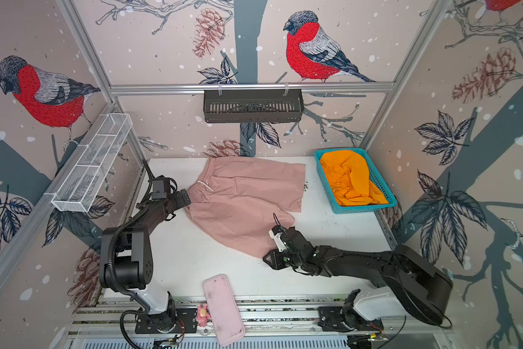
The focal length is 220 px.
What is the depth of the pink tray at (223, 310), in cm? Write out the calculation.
True size ≈ 9.6 cm
Endpoints: (209, 314), (237, 306)
Apparent size = √((237 - 209)² + (314 - 306)²) = 29 px
Distance = focal length · true size / apparent size = 220 · 9.6 / 29 = 72.8 cm
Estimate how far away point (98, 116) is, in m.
0.891
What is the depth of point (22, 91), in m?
0.604
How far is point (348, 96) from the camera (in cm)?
99.5
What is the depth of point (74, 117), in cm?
78.1
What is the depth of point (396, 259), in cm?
48.9
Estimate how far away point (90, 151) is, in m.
0.791
